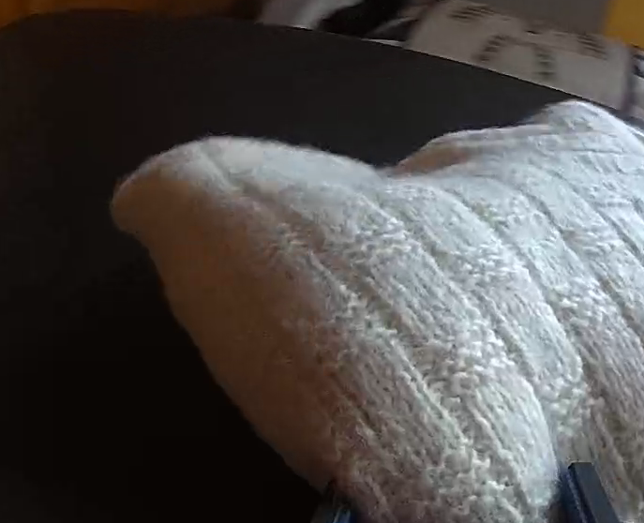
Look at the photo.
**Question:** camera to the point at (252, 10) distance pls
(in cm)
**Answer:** 150.9

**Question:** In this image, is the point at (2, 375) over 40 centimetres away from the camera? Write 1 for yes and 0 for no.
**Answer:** 0

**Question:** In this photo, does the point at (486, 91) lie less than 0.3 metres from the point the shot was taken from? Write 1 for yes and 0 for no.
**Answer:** 0

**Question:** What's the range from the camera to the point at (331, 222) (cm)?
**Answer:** 14.2

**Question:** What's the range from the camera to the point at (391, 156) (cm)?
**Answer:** 35.3

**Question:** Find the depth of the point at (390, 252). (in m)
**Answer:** 0.135

